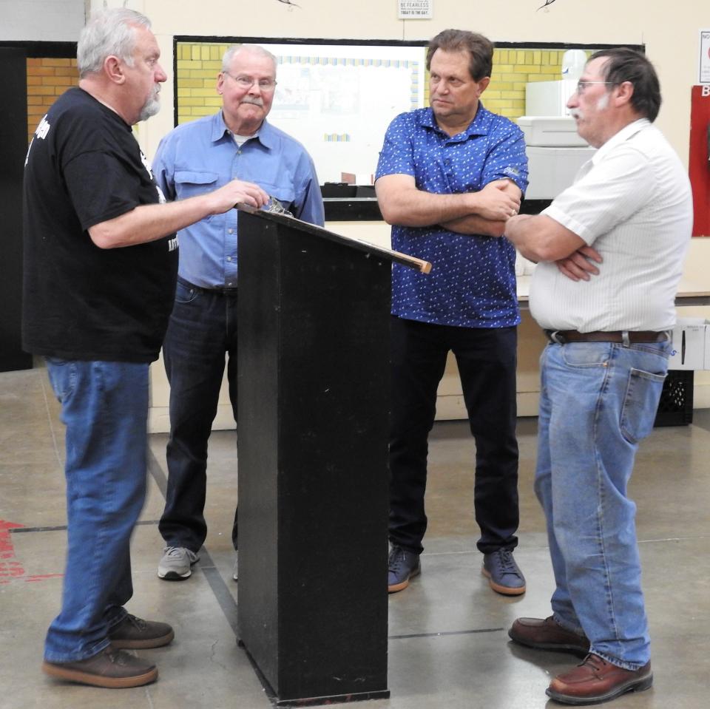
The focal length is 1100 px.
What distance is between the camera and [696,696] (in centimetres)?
301

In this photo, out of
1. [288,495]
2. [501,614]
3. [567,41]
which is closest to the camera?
[288,495]

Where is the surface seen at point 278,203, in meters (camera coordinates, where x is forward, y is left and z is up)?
(3.50, 0.24, 0.48)

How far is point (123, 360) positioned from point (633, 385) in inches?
52.9

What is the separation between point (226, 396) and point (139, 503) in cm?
312

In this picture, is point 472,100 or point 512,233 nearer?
point 512,233

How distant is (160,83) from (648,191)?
135 centimetres

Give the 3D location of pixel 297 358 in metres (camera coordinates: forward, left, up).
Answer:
(2.75, 0.14, -0.01)

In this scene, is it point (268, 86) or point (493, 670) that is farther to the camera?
point (268, 86)

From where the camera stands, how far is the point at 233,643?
3314 mm

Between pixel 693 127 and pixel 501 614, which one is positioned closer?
pixel 501 614

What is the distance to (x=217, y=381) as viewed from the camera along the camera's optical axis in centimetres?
392

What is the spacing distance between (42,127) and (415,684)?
181cm

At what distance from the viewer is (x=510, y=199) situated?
3.49 meters

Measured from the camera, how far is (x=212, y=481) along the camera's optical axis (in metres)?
5.15

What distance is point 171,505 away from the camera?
3973 mm

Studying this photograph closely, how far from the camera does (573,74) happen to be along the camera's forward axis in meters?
6.20

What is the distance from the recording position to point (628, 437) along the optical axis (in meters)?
2.91

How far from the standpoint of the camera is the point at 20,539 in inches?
169

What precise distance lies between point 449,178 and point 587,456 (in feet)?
3.79

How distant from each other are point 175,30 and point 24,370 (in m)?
3.35

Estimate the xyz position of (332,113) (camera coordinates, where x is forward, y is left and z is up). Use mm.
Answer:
(6035, 124, 1325)

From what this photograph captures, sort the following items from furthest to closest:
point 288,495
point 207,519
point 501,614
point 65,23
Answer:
point 65,23
point 207,519
point 501,614
point 288,495
